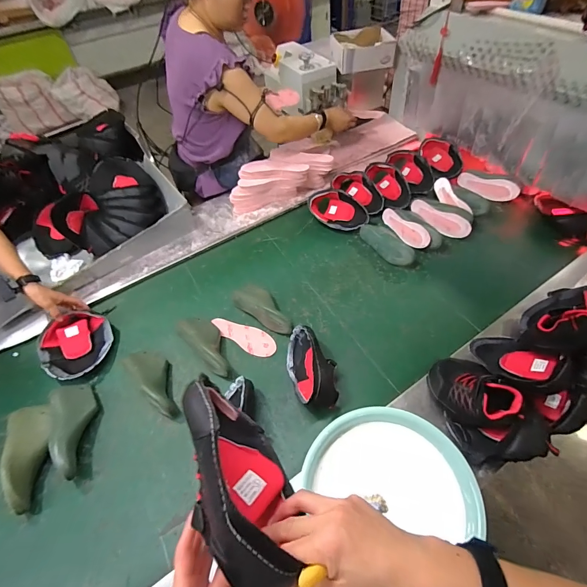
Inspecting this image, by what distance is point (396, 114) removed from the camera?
4.922 feet

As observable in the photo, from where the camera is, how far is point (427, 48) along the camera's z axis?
1227 millimetres

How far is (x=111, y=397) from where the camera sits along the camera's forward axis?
34.43 inches

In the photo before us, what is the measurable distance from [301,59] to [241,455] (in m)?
1.482

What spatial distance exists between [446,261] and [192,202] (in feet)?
3.303

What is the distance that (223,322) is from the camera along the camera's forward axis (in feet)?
3.265

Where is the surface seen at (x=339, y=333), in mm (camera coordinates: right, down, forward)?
(131, 111, 943)

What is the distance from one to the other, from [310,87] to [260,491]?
4.853 feet

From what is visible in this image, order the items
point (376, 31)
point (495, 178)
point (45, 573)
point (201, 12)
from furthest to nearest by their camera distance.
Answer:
point (376, 31), point (495, 178), point (201, 12), point (45, 573)

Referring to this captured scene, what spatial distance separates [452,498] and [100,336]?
3.116ft

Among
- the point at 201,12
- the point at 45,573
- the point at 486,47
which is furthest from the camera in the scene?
the point at 486,47

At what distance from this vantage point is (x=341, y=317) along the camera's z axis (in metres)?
0.975

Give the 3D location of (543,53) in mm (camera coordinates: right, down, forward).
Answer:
(718, -688, 947)

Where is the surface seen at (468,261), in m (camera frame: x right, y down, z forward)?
(0.561, -0.104, 1.062)

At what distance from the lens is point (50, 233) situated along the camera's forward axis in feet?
3.902

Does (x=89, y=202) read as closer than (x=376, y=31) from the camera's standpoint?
Yes

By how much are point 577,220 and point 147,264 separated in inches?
55.65

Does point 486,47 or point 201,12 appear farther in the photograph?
point 486,47

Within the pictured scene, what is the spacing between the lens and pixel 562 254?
1.082 metres

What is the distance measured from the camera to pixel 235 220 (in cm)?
125.2

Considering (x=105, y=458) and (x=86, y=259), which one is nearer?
(x=105, y=458)

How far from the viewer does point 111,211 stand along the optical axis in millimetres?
1139

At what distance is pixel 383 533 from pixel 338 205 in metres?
1.061
